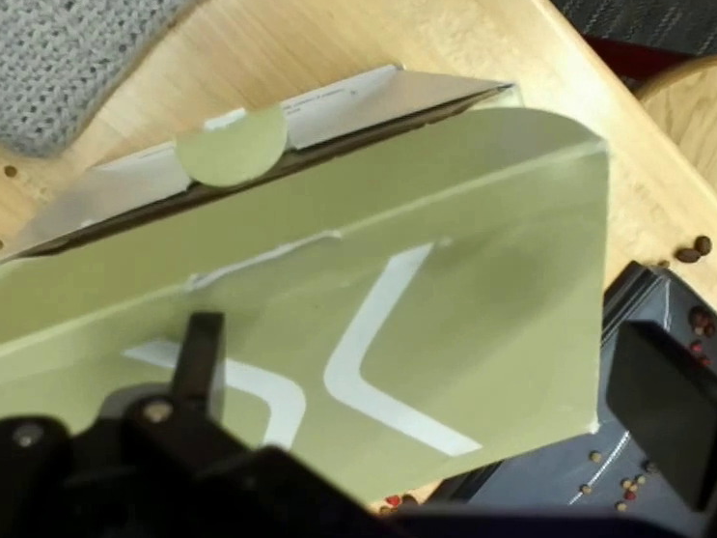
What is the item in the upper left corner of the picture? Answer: A grey knitted fabric
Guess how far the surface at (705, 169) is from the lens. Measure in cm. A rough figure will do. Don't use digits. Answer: seventy-six centimetres
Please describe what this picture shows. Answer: A robot gripper is positioned over a wooden table that holds a green cardboard box with pale angular markings, a grey knitted fabric, a dark object and scattered small round pieces resembling peppercorns.
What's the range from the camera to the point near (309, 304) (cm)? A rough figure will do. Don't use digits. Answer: seventeen centimetres
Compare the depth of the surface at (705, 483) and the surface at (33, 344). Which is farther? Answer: the surface at (33, 344)
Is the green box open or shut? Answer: Open
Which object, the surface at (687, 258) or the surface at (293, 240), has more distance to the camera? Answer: the surface at (687, 258)
